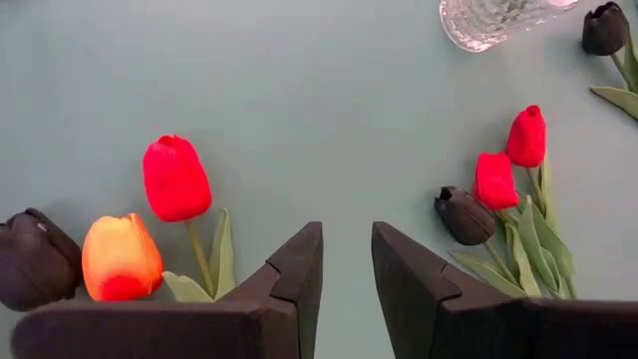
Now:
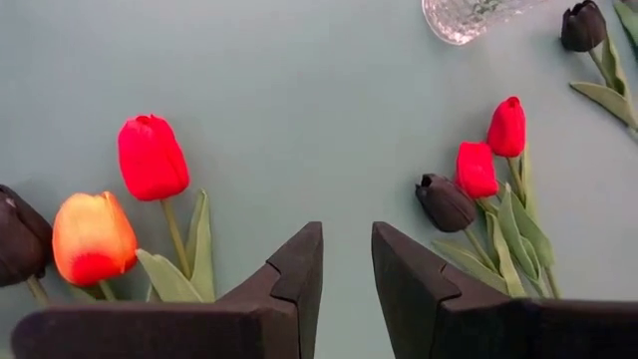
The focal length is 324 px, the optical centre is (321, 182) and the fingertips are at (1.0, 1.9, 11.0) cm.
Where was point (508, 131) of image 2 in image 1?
[528, 140]
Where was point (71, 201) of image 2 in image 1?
[98, 224]
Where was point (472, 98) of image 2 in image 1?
[490, 107]
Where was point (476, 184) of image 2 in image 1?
[495, 196]
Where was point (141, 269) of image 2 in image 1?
[167, 290]
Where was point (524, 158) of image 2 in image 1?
[544, 167]
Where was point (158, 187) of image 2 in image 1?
[181, 208]
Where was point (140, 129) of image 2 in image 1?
[164, 150]
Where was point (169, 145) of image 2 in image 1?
[193, 165]
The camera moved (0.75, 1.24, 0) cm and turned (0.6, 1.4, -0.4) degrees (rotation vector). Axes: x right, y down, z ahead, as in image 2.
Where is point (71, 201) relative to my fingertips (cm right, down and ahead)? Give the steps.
In image 1: (98, 224)
Lens distortion: small
Without the rotation = (98, 224) rotated by (-0.6, -1.4, 0.4) degrees = (85, 227)
Parallax in y = 227 - 201 = 26 px
Pixels from centre = 227 - 182 = 45 px
Depth = (focal length * move down - pixels from centre * move ahead) / parallax = (324 * 1.24 - 45 * 0) / 26 = (401.76 - 0) / 26 = 401.76 / 26 = 15.5 cm
Right of the camera ~ -12.1 cm
Down from the camera ~ 1.0 cm
Offset = (right, down, depth) - fingertips = (-12.1, 1.0, 15.5) - (1.0, 1.9, 11.0) = (-13.1, -0.9, 4.5) cm
Between the fingers? no
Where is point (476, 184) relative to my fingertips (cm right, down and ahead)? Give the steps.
In image 1: (495, 196)
Lens distortion: small
Without the rotation = (495, 196) rotated by (-0.6, -1.4, 0.4) degrees = (485, 200)
Parallax in y = 200 - 184 = 16 px
Pixels from centre = 200 - 182 = 18 px
Depth = (focal length * move down - pixels from centre * move ahead) / parallax = (324 * 1.24 - 18 * 0) / 16 = (401.76 - 0) / 16 = 401.76 / 16 = 25.1 cm
Right of the camera = (x - centre x) * depth / focal length = (476 - 321) * 25.1 / 324 = 12.0 cm
Down from the camera = (y - centre y) * depth / focal length = (184 - 182) * 25.1 / 324 = 0.2 cm
Offset = (right, down, depth) - fingertips = (12.0, 0.2, 25.1) - (1.0, 1.9, 11.0) = (11.0, -1.7, 14.1) cm
Between the fingers? no
